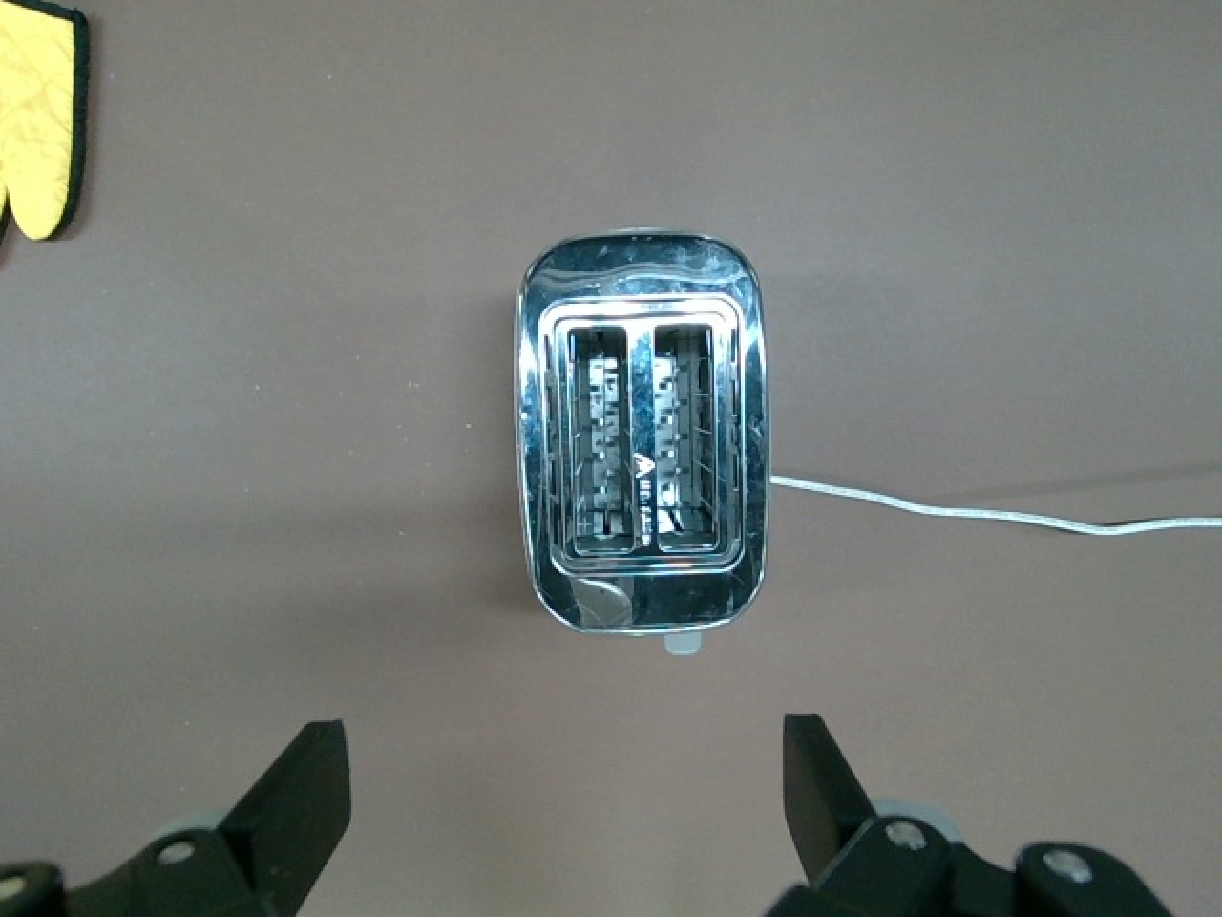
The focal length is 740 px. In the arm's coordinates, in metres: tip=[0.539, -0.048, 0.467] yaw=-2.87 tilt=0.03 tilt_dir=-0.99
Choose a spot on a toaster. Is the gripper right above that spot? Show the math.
Toaster: at (640, 461)
Where the gripper would land: (599, 513)
Gap right in the picture ≈ 0.025 m
Gap up in the picture ≈ 0.035 m
Picture right, in the arm's axes = (cos(yaw), sin(yaw)) = (cos(-2.87), sin(-2.87)) = (-0.963, -0.268)
Picture up, in the arm's axes = (-sin(yaw), cos(yaw)) = (0.268, -0.963)
Move = gap right · picture right + gap up · picture up = 0.025 · (-0.963, -0.268) + 0.035 · (0.268, -0.963) = (-0.015, -0.040) m
Target = tip + move = (0.539, -0.048) + (-0.015, -0.040) = (0.524, -0.088) m
Length of the move = √((-0.015)² + (-0.040)²) = 0.043 m
Lined up (within 0.02 m)? 0.043 ≥ 0.02, so no
